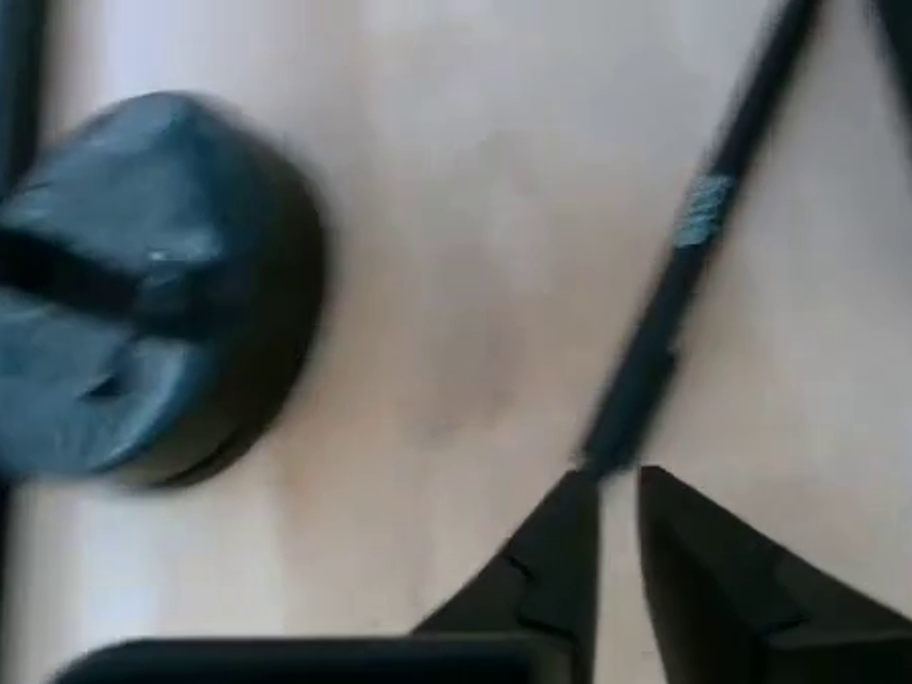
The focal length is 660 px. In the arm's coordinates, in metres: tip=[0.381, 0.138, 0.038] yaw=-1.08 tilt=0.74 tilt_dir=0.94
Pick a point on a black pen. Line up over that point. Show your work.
Black pen: pixel (676, 275)
Going straight down, the gripper lands at: (667, 514)
Gap right in the picture: about 0.006 m
Gap up in the picture: about 0.057 m
Picture right, in the arm's axes = (cos(yaw), sin(yaw)) = (cos(-1.08), sin(-1.08)) = (0.471, -0.882)
Picture up, in the arm's axes = (-sin(yaw), cos(yaw)) = (0.882, 0.471)
Move = gap right * picture right + gap up * picture up = 0.006 * (0.471, -0.882) + 0.057 * (0.882, 0.471) = (0.053, 0.022) m
New position = tip + move = (0.381, 0.138) + (0.053, 0.022) = (0.434, 0.160) m
Distance to move = sqrt(0.053^2 + 0.022^2) = 0.057 m
Lined up already (within 0.02 m)? 0.057 >= 0.02, so no
